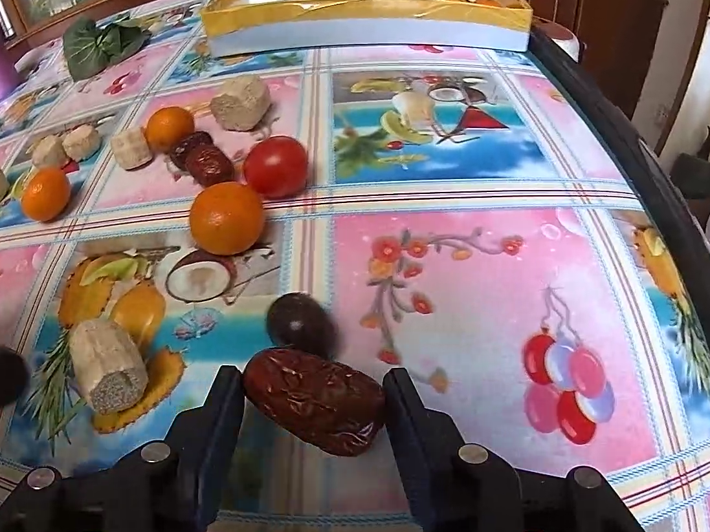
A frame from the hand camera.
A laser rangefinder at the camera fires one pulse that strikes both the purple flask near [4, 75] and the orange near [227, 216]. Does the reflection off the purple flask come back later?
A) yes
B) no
A
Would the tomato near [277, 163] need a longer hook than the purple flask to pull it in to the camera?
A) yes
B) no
B
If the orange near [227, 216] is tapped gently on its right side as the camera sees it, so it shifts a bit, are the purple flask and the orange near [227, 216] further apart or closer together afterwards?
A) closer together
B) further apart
A
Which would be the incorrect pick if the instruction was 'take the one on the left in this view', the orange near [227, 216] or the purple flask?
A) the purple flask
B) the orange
B
